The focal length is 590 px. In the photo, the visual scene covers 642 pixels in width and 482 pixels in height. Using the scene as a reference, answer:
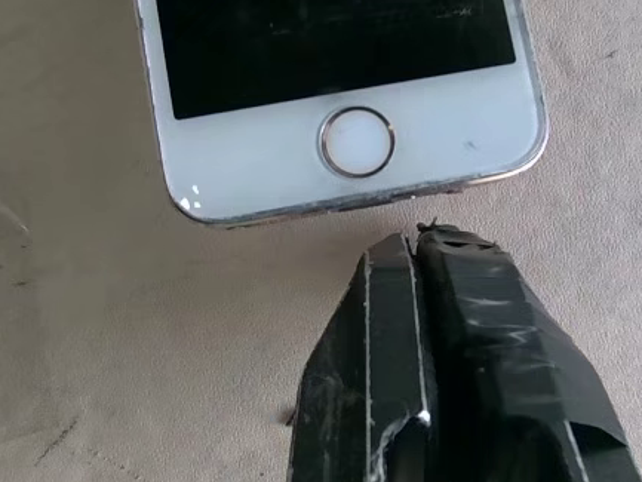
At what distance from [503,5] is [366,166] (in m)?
0.03

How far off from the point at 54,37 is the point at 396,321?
75mm

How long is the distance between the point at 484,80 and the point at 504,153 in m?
0.01

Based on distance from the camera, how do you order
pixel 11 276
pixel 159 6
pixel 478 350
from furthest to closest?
pixel 11 276 > pixel 159 6 > pixel 478 350

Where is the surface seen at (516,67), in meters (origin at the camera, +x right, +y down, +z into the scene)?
(0.029, -0.026, 0.085)

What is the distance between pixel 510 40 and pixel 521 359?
1.94 inches

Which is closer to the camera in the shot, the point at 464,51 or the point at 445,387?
the point at 445,387

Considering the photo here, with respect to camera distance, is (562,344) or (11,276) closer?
(562,344)

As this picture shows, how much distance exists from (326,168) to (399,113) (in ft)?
0.04

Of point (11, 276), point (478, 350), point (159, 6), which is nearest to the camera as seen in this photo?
point (478, 350)

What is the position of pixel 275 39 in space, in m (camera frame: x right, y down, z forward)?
(-0.007, -0.030, 0.085)

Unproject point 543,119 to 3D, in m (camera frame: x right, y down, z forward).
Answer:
(0.033, -0.018, 0.085)

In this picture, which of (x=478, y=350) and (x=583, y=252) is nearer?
(x=478, y=350)

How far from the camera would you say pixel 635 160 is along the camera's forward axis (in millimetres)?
103

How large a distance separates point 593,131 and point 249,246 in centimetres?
6.5

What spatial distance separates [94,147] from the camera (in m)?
0.10

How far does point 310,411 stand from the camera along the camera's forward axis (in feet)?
0.20

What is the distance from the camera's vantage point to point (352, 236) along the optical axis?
0.336 feet

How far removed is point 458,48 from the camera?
8.5 centimetres

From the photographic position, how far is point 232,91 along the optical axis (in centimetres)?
8.5

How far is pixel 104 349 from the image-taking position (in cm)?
10.7

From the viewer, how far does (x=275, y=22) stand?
0.279ft

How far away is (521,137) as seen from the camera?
0.09m
